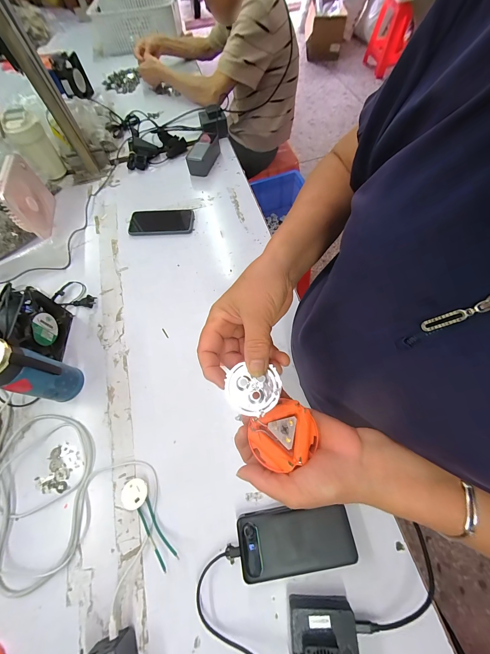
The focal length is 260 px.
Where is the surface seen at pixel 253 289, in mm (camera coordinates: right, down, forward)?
(8, -34, 228)

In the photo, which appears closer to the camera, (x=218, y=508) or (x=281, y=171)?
(x=218, y=508)

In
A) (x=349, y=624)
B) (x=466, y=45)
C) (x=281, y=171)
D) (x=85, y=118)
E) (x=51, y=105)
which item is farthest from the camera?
(x=281, y=171)

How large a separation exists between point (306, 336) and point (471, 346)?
172 millimetres

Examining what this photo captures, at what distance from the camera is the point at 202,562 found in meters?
0.379

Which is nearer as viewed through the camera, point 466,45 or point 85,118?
point 466,45

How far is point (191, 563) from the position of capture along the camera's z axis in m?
0.379

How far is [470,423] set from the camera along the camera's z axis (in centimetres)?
16.6

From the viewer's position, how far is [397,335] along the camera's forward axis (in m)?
0.213

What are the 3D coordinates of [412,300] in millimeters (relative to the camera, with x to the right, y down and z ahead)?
(132, -21, 200)

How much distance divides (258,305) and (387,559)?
42.5 centimetres

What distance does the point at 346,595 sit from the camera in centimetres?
35.6

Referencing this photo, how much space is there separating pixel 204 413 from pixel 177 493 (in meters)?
0.126

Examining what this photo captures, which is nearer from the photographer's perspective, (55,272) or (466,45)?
(466,45)

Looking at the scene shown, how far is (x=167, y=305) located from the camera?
555mm

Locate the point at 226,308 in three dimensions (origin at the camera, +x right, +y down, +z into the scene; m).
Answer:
(-0.017, -0.018, 0.237)

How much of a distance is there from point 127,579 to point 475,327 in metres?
0.526

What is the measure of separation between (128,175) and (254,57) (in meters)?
0.577

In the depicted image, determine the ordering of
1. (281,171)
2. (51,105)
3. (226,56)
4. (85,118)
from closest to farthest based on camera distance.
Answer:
(51,105) < (85,118) < (226,56) < (281,171)

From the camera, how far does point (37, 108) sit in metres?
0.700

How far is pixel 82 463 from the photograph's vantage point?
1.458ft

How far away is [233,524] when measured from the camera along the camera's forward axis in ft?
1.295

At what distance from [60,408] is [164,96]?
1086 mm
